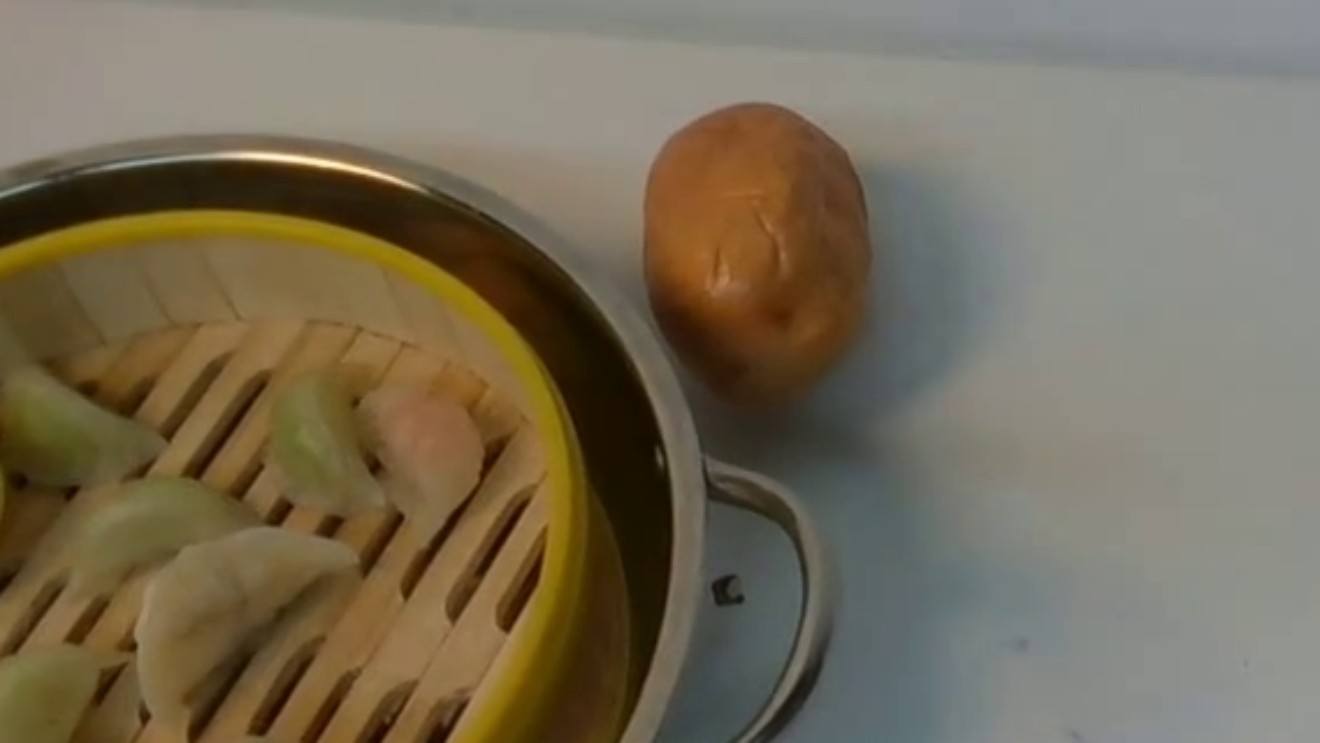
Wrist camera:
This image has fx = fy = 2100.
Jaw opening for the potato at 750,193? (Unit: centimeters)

about 5.9 centimeters

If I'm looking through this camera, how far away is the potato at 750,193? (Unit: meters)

about 0.548 meters

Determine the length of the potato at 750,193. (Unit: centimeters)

about 8.2 centimeters

